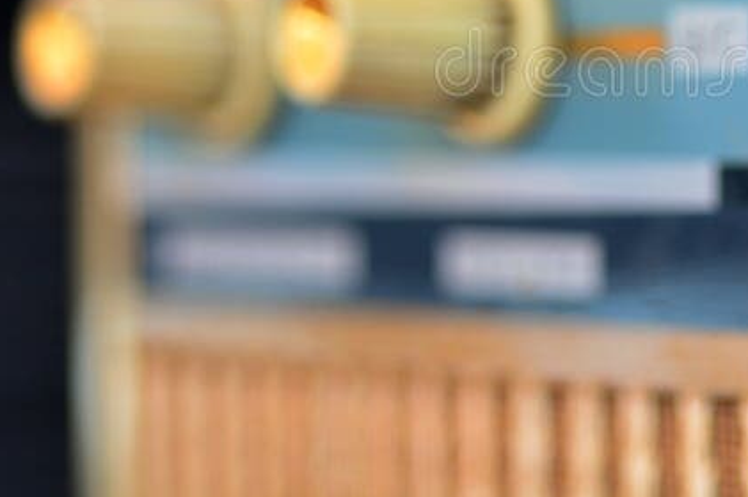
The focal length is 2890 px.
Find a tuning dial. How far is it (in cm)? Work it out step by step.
Location: (423, 36)
Edges: (274, 32), (555, 39)
Span in the image = sqrt((555 - 274)^2 + (39 - 32)^2) = 281 px
Real span ≈ 3.2 cm
Distance = focal length * real span / span in the image = 2890 * 3.2 / 281 = 32.9 cm
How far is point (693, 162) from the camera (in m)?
0.321
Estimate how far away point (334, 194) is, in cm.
36.1
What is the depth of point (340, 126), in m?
0.360
